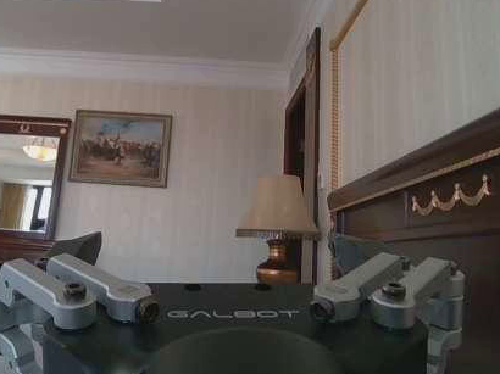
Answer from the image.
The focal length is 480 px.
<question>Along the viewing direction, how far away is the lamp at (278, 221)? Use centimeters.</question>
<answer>About 232.9 centimeters from the camera.</answer>
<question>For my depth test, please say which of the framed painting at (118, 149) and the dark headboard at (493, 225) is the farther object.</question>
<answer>I'd go with the framed painting.</answer>
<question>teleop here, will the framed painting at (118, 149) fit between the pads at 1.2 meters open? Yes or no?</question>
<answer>yes</answer>
